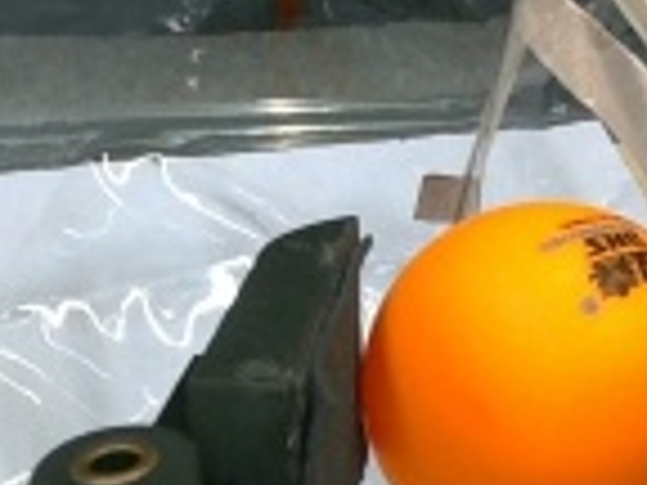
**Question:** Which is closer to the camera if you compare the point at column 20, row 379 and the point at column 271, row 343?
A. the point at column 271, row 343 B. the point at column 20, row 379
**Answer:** A.

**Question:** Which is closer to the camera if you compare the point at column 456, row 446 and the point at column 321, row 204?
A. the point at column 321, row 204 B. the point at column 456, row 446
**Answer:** B.

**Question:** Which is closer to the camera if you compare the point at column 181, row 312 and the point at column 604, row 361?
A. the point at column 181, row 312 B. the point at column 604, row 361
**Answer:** B.

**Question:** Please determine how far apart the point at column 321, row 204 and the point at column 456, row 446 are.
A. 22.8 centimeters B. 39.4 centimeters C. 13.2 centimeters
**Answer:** B.

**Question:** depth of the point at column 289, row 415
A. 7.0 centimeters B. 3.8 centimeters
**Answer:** A.

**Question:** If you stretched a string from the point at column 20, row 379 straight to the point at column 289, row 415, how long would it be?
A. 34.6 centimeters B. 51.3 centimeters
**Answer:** A.

